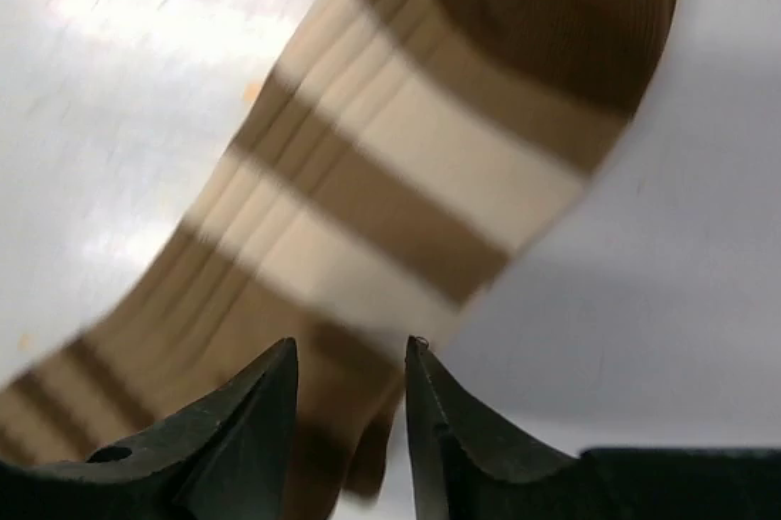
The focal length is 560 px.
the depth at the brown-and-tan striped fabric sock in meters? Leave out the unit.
0.137
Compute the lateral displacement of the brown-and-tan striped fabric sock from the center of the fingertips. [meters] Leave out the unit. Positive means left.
-0.025
